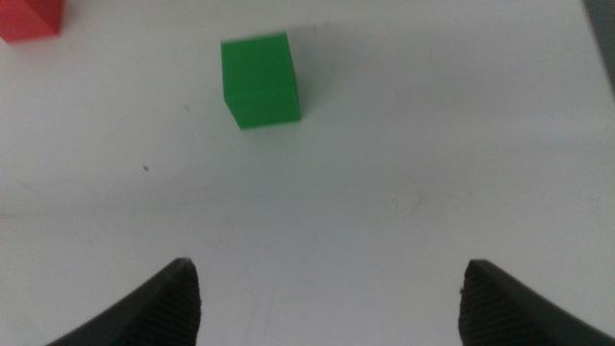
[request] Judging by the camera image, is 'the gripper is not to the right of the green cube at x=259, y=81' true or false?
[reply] false
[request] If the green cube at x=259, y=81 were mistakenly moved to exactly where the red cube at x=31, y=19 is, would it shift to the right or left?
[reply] left
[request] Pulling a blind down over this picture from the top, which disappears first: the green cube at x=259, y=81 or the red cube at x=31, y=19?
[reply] the red cube
